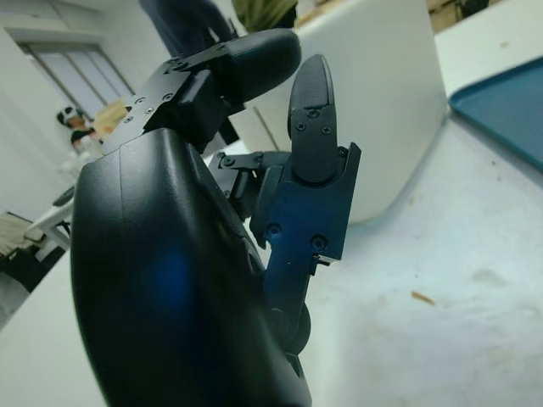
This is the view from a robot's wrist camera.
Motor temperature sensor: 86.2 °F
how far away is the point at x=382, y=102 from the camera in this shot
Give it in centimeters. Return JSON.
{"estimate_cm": 18}
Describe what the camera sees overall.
A black robotic gripper with screwed joints and rounded fingertips fills the left and middle of the view, above a whitish work surface. Behind it are a large white object and part of a blue, flat item at the right edge. The tilted background shows a room with a window and people.
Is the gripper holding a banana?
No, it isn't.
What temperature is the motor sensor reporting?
86.2 °F
